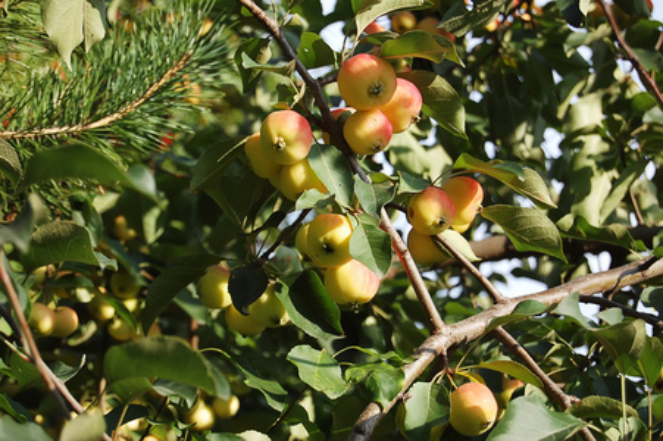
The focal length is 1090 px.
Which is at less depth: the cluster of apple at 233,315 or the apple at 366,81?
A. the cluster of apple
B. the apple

B

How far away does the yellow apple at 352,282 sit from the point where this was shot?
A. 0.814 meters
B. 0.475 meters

A

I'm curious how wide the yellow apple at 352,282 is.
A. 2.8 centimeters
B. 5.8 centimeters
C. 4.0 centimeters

C

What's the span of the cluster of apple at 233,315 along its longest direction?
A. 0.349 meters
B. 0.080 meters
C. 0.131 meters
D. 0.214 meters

B

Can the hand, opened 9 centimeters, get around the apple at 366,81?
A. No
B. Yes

B

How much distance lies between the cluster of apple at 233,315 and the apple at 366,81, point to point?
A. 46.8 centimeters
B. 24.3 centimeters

B

